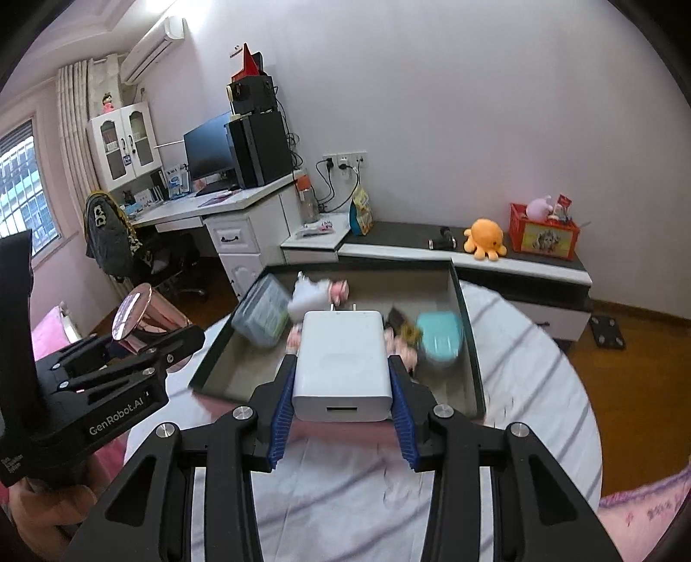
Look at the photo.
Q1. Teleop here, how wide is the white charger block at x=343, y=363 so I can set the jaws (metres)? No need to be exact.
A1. 0.04 metres

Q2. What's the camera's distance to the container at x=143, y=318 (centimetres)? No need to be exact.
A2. 13 centimetres

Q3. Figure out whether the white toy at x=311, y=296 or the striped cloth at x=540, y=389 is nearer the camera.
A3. the striped cloth

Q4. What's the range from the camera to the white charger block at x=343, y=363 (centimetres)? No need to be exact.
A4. 11 centimetres

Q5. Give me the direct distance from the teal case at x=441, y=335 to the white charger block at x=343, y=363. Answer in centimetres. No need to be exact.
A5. 19 centimetres

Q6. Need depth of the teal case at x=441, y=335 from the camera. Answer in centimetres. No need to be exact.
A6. 26 centimetres

